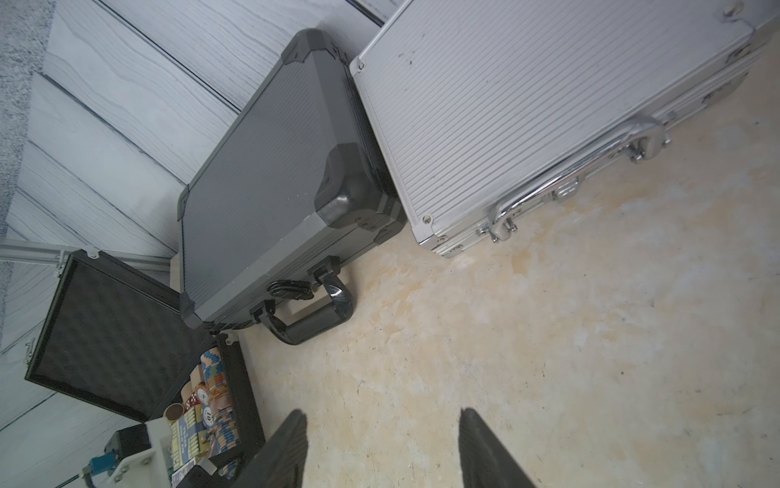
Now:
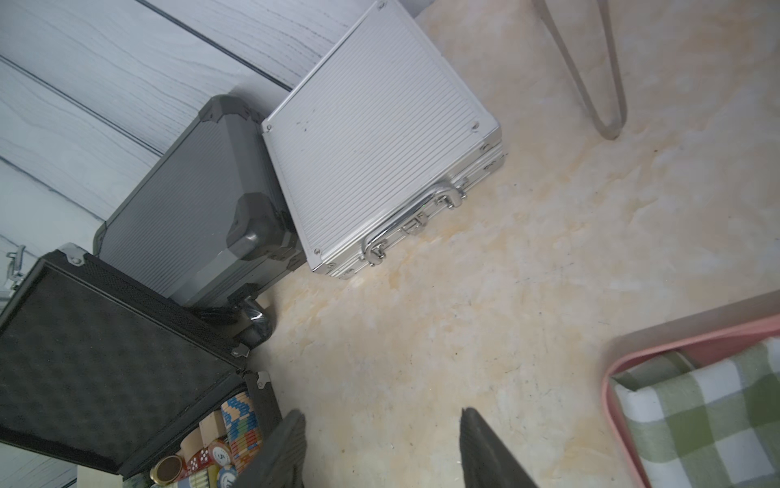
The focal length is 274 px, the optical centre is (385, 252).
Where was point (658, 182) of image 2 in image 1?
out of view
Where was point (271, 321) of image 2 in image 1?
[352, 300]
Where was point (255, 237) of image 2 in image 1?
[348, 199]
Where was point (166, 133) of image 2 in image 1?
[245, 85]
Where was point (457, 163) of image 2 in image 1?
[678, 84]
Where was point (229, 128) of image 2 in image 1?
[317, 66]
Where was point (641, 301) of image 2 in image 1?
out of view
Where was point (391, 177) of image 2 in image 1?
[546, 115]
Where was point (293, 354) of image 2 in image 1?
[377, 341]
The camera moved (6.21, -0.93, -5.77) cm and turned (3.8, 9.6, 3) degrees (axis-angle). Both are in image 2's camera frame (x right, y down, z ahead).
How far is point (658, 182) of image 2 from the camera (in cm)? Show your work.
Same point in image 1: out of view, so can't triangulate
Depth: about 21.0 cm
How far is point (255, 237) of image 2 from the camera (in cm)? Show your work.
Same point in image 1: (348, 199)
Lens distortion: small
Corrected for the turn = (348, 199) rotated by (-3.8, -9.6, -3) degrees = (298, 219)
Parallax in x = 298 - 255 = 43 px
Pixels from centre = 298 - 385 = -87 px
Depth = (focal length * move right - pixels from centre * move ahead) / parallax = (274 * 6.21 - (-87) * (-5.77)) / 43 = (1701.54 - 501.99) / 43 = 1199.55 / 43 = 27.9 cm
